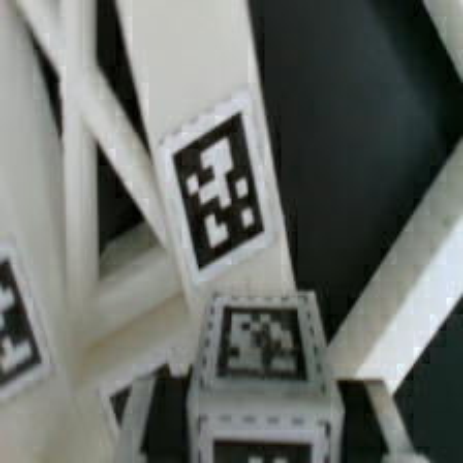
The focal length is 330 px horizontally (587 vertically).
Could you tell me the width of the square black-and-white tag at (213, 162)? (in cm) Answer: 2.4 centimeters
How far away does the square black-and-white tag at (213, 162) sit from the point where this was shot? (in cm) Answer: 8.6 centimeters
